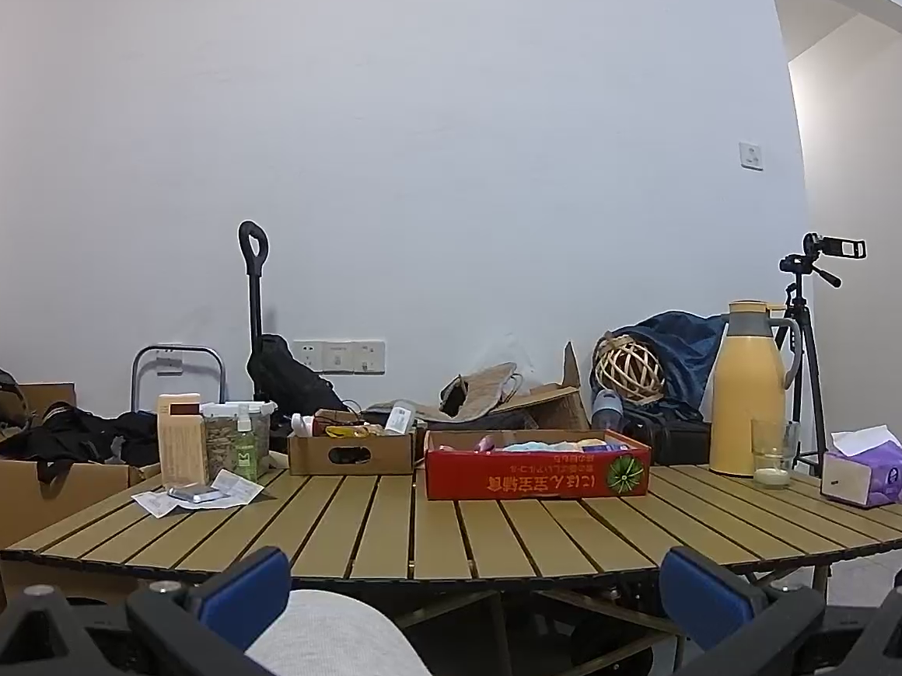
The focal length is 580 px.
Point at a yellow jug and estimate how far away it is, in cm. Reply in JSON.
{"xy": [749, 388], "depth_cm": 91.6}
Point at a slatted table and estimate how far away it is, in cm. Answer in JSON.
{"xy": [480, 536], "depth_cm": 64.4}
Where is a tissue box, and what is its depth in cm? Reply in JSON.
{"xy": [867, 475], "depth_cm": 66.9}
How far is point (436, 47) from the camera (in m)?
1.490
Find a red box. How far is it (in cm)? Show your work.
Position in the image: (536, 475)
Edge pixels: (424, 465), (650, 465)
Size in pixels = 650 - 424 = 226 px
Physical size ~ 32.4 cm
Depth = focal length * physical size / size in pixels = 580 * 32.4 / 226 = 83.2 cm
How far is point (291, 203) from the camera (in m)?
1.491
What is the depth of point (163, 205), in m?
1.439
